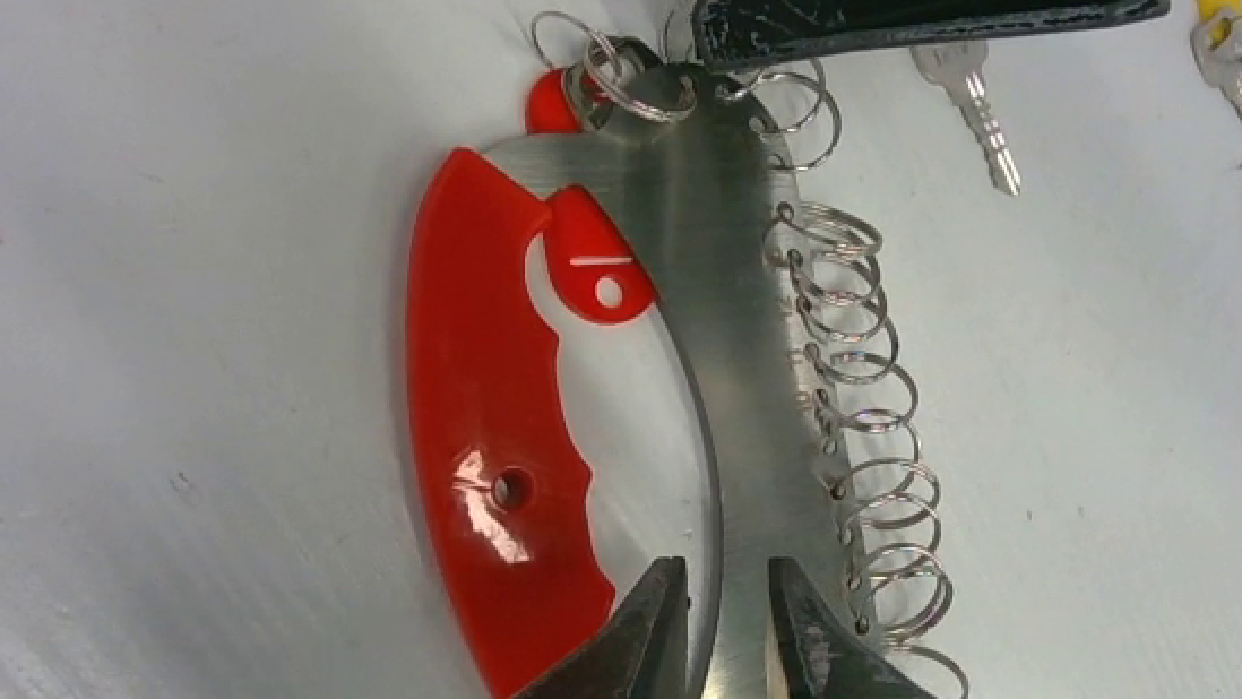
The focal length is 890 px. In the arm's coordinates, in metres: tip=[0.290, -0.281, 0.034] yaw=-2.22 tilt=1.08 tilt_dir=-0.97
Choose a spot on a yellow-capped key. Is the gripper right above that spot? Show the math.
Yellow-capped key: pixel (1234, 68)
Where the gripper would land: (659, 574)
Offset right in the picture ≈ 0.205 m
Offset up in the picture ≈ 0.163 m
Picture right, in the arm's axes = (cos(yaw), sin(yaw)) = (cos(-2.22), sin(-2.22)) = (-0.605, -0.797)
Picture up, in the arm's axes = (-sin(yaw), cos(yaw)) = (0.797, -0.605)
Move = offset right × picture right + offset up × picture up = 0.205 × (-0.605, -0.797) + 0.163 × (0.797, -0.605) = (0.006, -0.262) m
Goal = tip + move = (0.290, -0.281) + (0.006, -0.262) = (0.296, -0.543) m
Length of the move = √(0.006² + (-0.262)²) = 0.262 m
Lined up (within 0.02 m)? 0.262 ≥ 0.02, so no
